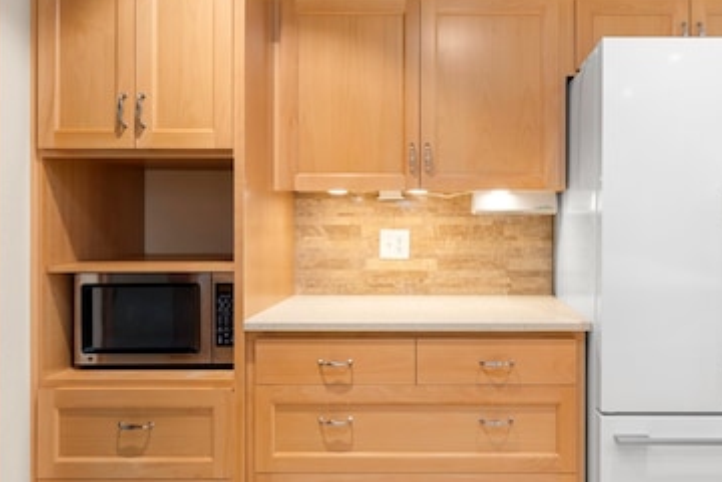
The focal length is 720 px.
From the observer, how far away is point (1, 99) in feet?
7.31

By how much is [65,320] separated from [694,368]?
79.4 inches

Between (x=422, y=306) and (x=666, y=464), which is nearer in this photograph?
(x=666, y=464)

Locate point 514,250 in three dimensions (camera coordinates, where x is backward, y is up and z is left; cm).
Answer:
(-298, -4, -65)

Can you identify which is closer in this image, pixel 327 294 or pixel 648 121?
pixel 648 121

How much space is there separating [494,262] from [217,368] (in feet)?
3.99

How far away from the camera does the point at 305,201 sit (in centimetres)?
308

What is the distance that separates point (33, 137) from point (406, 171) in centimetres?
121

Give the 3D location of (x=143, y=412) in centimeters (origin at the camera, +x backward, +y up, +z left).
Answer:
(-236, -54, 67)

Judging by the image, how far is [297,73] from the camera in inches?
106

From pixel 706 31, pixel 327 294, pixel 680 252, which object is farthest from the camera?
pixel 327 294

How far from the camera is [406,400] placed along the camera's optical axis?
90.6 inches

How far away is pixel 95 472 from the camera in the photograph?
237cm

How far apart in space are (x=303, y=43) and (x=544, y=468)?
1.71m

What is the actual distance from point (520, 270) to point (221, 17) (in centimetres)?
152

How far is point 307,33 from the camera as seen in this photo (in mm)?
2691

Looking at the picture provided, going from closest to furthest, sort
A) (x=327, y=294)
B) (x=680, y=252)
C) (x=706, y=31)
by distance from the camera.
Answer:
(x=680, y=252) → (x=706, y=31) → (x=327, y=294)

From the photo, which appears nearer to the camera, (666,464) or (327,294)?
(666,464)

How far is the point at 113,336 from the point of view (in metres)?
2.44

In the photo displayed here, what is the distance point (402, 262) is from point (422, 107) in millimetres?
691

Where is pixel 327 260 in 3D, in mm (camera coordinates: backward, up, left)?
(-3061, -79, 131)

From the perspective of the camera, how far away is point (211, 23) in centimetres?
233

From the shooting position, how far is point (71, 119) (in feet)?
7.82
